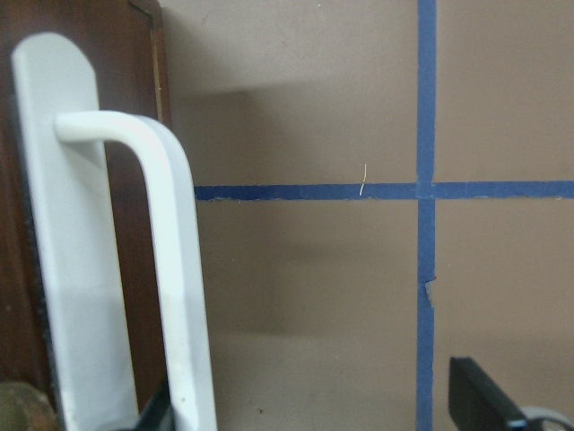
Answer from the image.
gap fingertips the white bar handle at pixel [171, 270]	2.9in
